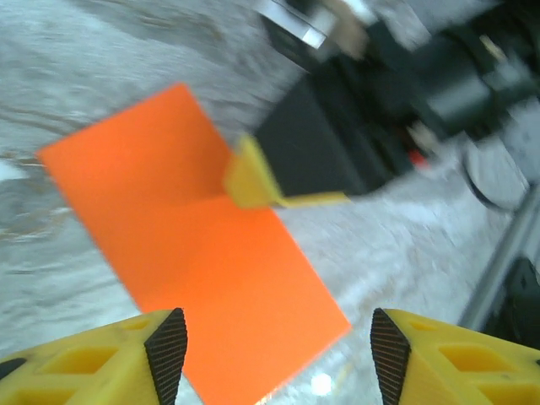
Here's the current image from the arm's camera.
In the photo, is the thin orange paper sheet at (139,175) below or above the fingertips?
above
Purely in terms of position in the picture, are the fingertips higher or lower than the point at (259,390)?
higher
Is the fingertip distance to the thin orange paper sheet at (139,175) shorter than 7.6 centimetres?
no
